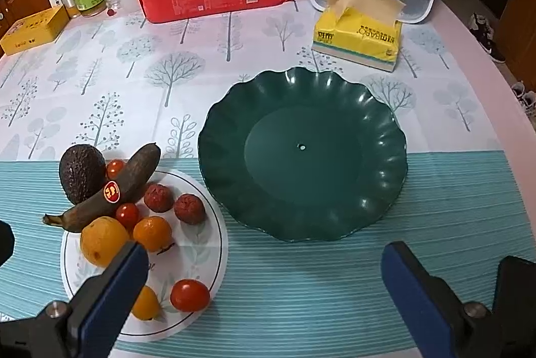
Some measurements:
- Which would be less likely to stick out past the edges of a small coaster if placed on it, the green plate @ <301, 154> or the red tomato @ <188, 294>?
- the red tomato
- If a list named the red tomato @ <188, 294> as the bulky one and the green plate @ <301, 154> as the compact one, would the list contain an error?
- yes
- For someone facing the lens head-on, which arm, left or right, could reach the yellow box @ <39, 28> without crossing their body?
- right
